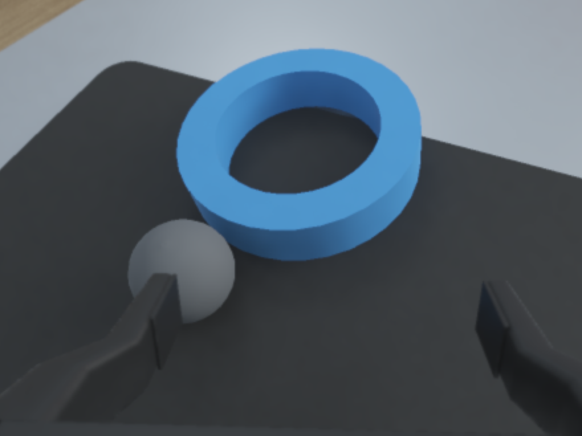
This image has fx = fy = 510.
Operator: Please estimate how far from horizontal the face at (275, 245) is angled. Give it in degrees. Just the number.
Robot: 90
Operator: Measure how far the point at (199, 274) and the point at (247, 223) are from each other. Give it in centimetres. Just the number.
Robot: 3.1
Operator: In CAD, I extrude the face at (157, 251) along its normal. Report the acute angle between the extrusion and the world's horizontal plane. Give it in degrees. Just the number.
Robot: 81
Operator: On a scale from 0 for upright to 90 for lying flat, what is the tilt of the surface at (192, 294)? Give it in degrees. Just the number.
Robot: 26
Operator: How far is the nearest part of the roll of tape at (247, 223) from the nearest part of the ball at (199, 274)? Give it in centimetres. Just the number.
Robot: 0.6
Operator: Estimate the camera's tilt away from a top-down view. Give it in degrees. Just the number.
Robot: 36
